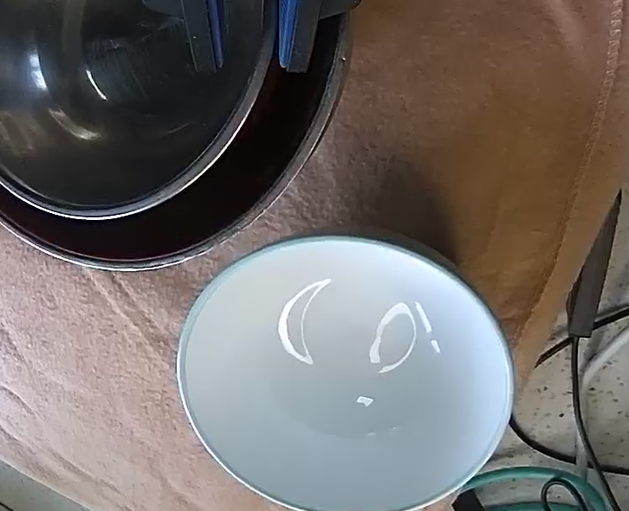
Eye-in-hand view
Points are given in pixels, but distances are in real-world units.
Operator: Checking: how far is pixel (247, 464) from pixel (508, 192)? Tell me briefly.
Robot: Roughly 13.7 cm in a straight line.
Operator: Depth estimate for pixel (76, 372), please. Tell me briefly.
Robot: Close to 26.7 cm.
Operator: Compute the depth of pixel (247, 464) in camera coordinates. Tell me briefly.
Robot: 18.7 cm from the camera.
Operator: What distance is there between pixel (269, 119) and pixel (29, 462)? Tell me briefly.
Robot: I get 33.3 cm.
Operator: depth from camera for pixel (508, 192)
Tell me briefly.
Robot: Roughly 18.5 cm from the viewpoint.
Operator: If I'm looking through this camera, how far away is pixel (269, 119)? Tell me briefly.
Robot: Somewhere near 12.5 cm.
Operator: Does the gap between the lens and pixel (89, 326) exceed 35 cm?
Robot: nope
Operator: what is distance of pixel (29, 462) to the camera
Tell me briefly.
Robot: That's 32.5 cm.
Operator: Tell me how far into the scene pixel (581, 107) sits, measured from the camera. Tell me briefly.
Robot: 16.6 cm or so.
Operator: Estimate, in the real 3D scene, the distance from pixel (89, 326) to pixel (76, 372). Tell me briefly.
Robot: Estimated: 3.8 cm.
